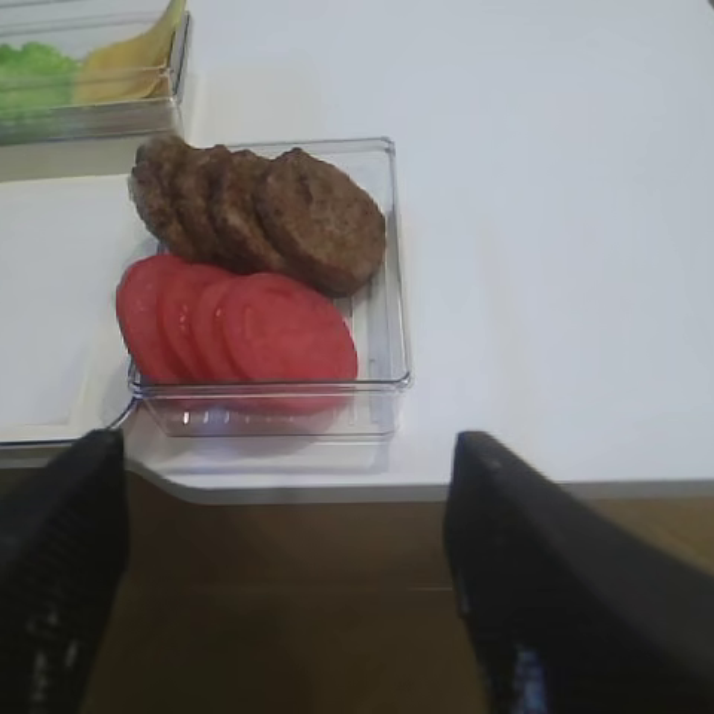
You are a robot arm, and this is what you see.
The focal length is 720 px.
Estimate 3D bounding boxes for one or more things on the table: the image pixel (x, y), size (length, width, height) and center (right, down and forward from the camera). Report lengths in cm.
clear plastic container: [375, 316]; [19.0, 13.0, 5.0]; [-3.9, -4.3, 40.5] cm

